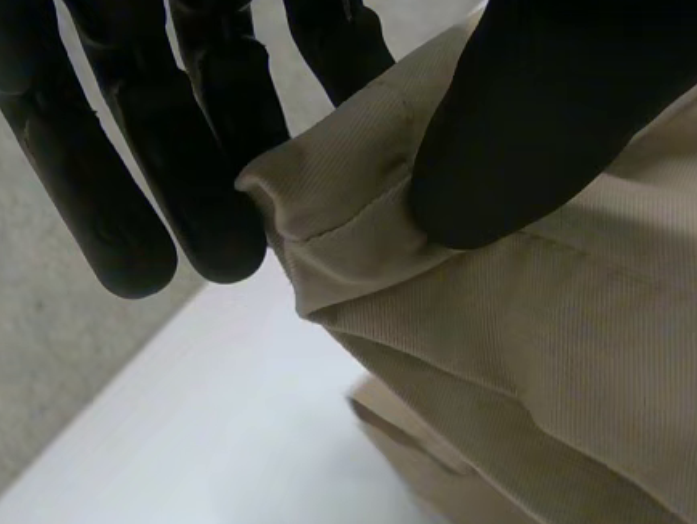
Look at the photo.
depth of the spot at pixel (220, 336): 62.1 centimeters.
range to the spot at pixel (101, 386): 62.6 centimeters.
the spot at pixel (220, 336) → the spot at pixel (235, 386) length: 9.7 centimeters.
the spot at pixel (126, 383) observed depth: 63.8 centimeters.
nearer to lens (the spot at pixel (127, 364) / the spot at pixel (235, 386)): The spot at pixel (235, 386).
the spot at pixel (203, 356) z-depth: 60.9 centimeters.
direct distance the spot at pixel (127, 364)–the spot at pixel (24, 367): 9.9 centimeters.
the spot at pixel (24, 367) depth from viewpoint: 59.0 centimeters.
